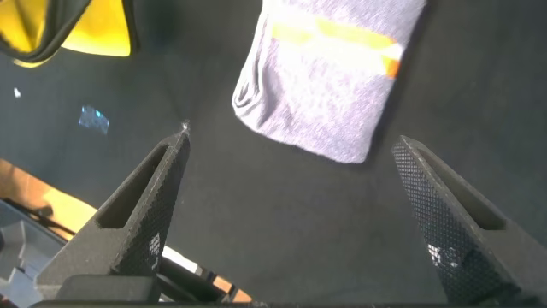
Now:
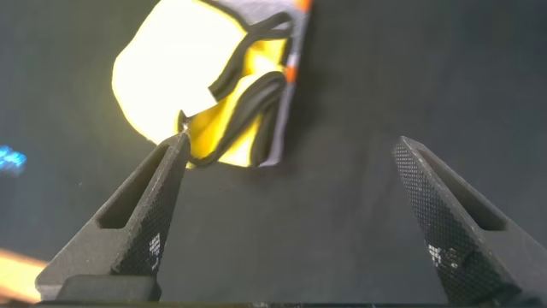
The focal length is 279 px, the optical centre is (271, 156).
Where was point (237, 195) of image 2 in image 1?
[310, 185]
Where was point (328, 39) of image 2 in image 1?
[441, 33]
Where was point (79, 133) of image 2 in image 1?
[163, 101]
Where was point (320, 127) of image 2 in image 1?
[413, 129]
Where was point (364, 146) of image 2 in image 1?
[460, 156]
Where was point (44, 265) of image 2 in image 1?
hidden
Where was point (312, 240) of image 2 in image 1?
[382, 244]
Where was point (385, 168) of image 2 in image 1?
[480, 183]
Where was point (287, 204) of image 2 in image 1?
[362, 203]
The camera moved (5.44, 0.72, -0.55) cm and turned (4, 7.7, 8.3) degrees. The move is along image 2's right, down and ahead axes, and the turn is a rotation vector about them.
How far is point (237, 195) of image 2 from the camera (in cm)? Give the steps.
In image 1: (310, 185)
Lens distortion: small
With the camera's turn undone = (310, 185) rotated by (-4, -7.7, -8.3) degrees = (278, 201)
Shift in x = 278 - 237 = 41 px
Pixels from centre = 278 - 271 = 7 px
Depth = (focal length * move right - pixels from centre * move ahead) / shift = (279 * 5.44 - 7 * (-0.55)) / 41 = (1517.76 - (-3.85)) / 41 = 1521.61 / 41 = 37.1 cm
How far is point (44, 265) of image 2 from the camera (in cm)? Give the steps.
In image 1: hidden, so can't triangulate
Depth by eye ~ 42.2 cm
